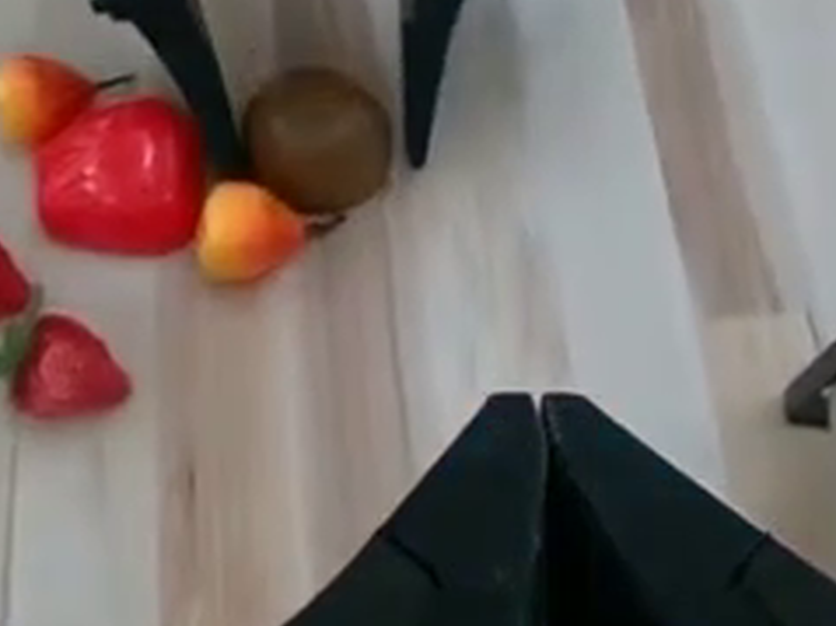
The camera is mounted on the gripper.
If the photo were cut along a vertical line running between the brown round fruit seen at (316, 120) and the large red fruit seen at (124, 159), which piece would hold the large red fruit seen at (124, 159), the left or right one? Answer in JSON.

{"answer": "left"}

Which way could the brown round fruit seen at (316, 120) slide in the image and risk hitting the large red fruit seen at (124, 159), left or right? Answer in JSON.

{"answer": "left"}

